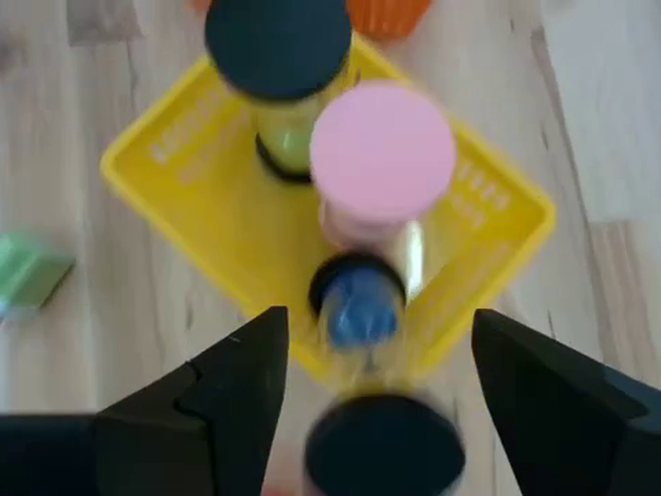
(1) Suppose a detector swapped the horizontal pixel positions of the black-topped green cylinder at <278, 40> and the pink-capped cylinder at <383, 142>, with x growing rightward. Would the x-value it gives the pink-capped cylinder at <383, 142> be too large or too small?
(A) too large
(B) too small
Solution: B
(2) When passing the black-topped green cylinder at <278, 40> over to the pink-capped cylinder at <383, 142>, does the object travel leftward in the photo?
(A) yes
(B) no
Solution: B
